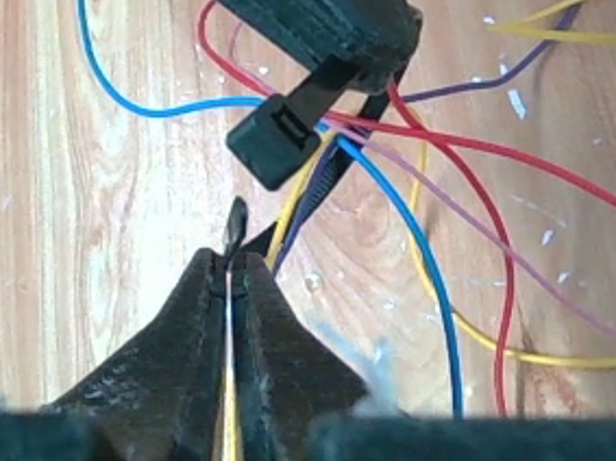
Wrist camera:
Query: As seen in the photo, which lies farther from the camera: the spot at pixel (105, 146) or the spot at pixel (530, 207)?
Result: As for the spot at pixel (105, 146) and the spot at pixel (530, 207), the farther away is the spot at pixel (105, 146).
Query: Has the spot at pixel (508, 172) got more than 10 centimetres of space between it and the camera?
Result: Yep.
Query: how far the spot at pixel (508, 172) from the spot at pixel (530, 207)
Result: The actual distance between the spot at pixel (508, 172) and the spot at pixel (530, 207) is close to 1.1 centimetres.
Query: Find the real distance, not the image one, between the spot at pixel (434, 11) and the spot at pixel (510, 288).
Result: The spot at pixel (510, 288) lies at a distance from the spot at pixel (434, 11) of about 8.4 centimetres.
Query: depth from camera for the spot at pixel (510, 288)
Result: The camera sees the spot at pixel (510, 288) at a depth of 22.8 centimetres.
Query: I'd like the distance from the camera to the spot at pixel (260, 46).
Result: Relative to the camera, the spot at pixel (260, 46) sits at a depth of 26.8 centimetres.
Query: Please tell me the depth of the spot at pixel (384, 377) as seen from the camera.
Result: The image puts the spot at pixel (384, 377) at a depth of 23.5 centimetres.
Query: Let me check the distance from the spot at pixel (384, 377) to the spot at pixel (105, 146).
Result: In the real scene, the spot at pixel (384, 377) and the spot at pixel (105, 146) are separated by 12.0 centimetres, point to point.
